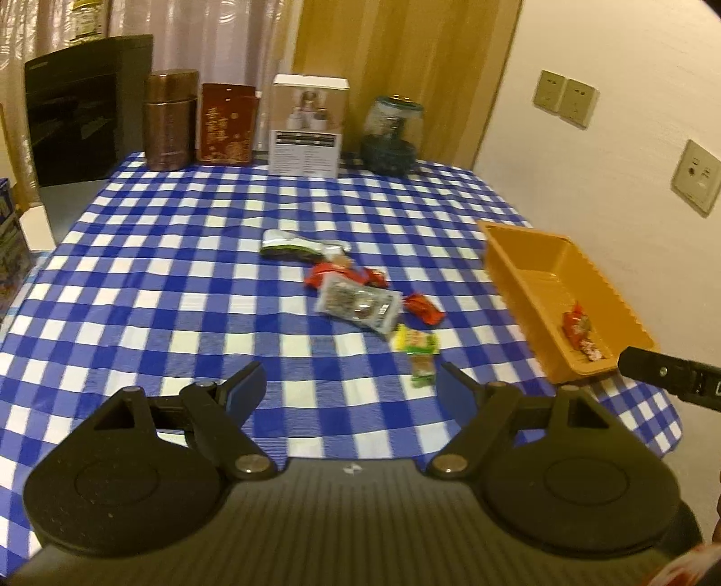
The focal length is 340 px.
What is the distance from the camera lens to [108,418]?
68 mm

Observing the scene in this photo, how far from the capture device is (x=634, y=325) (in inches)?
13.57

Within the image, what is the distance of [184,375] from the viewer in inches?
10.46

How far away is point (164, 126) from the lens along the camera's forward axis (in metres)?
0.503

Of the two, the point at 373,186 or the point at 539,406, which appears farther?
the point at 373,186

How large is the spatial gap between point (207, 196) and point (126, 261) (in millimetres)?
195

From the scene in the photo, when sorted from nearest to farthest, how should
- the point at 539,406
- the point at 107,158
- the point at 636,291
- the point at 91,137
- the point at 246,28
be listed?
the point at 539,406 < the point at 636,291 < the point at 91,137 < the point at 107,158 < the point at 246,28

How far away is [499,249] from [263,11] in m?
1.397

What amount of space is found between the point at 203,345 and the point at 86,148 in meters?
0.764

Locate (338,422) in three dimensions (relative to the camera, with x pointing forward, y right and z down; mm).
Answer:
(264, -10, 115)

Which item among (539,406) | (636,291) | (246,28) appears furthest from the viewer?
(246,28)

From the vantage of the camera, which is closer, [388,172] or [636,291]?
[636,291]

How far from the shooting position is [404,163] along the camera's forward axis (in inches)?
26.30

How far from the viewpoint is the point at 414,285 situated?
0.422m

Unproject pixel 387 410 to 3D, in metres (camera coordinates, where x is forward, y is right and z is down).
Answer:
(0.279, 0.033, 0.111)

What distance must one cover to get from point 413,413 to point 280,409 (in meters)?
0.116

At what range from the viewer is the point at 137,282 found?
1.098ft

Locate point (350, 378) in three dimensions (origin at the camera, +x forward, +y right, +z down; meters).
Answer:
(0.302, 0.000, 0.086)

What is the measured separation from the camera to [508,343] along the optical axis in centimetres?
36.5

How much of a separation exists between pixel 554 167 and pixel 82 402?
82.0 cm

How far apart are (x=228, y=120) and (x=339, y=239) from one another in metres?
0.328

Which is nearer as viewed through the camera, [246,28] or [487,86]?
[487,86]

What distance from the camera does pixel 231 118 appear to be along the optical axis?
1.780ft
